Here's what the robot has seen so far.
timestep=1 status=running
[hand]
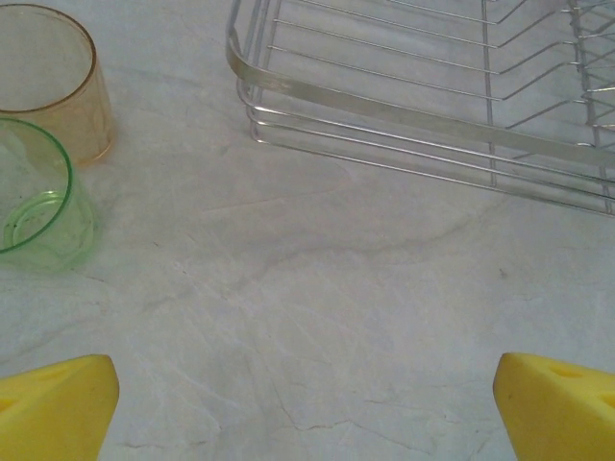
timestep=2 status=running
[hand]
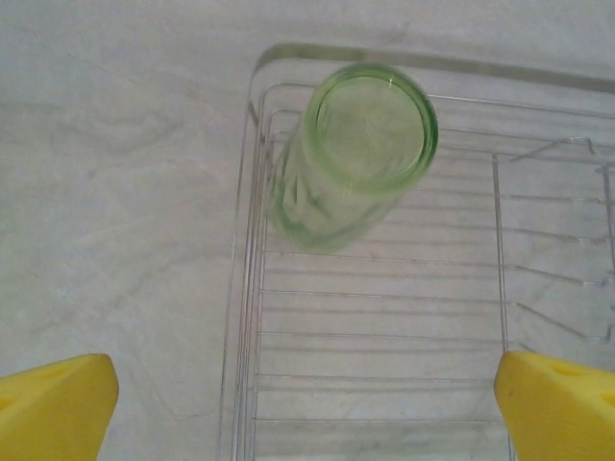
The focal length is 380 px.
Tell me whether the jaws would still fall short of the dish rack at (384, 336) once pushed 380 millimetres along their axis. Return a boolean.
false

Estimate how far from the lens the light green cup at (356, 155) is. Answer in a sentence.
It's about 158 millimetres away.

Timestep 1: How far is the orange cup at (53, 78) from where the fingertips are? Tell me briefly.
Around 258 millimetres, I'd say.

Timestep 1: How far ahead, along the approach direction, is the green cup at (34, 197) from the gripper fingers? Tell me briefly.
Something like 162 millimetres.

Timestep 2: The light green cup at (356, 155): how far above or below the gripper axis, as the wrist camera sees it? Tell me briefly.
About 32 millimetres up.

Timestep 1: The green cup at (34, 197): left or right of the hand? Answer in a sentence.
The answer is left.

